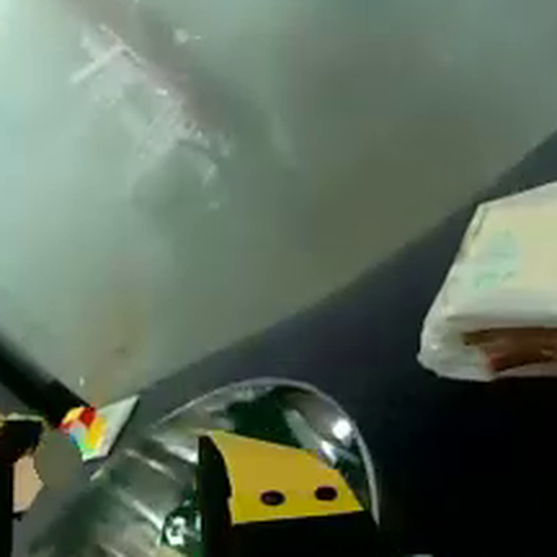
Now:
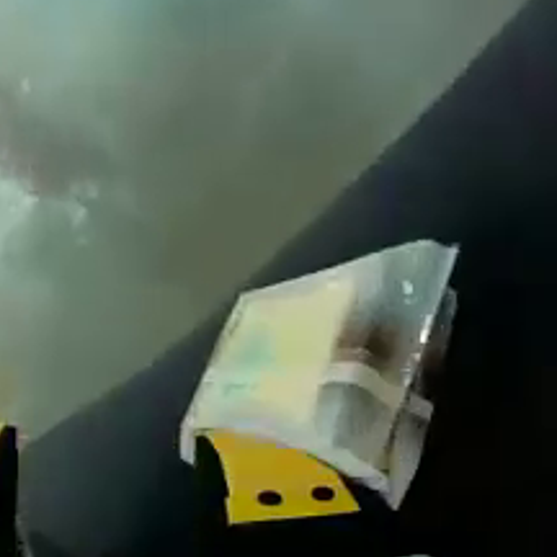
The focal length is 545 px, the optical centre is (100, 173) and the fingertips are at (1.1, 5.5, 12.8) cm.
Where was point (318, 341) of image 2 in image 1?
out of view
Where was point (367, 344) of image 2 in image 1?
out of view
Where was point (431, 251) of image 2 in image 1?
out of view
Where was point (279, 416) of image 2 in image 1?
[537, 296]
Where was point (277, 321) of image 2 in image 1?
[519, 225]
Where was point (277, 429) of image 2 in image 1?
[535, 304]
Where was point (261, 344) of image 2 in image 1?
[506, 244]
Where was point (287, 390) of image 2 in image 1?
[543, 273]
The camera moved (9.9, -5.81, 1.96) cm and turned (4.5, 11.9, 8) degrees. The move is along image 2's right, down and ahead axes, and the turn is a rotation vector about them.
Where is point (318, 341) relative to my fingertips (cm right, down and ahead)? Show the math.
Same point in image 1: out of view, so can't triangulate
Depth by eye ≈ 22.3 cm
Right of the camera ≈ 9.8 cm
Down from the camera ≈ 7.6 cm
Offset = (right, down, depth) - fingertips = (9.8, 7.6, 22.3) - (1.1, 5.5, 12.8) = (8.7, 2.1, 9.5) cm
Is that point where the fingertips would close? no
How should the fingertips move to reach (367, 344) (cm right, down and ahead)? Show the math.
Same point in image 1: out of view, so can't triangulate
Depth by eye ≈ 19.4 cm
Right of the camera ≈ 10.8 cm
Down from the camera ≈ 6.9 cm
Offset = (right, down, depth) - fingertips = (10.8, 6.9, 19.4) - (1.1, 5.5, 12.8) = (9.7, 1.4, 6.6) cm
Is that point where the fingertips would close? no
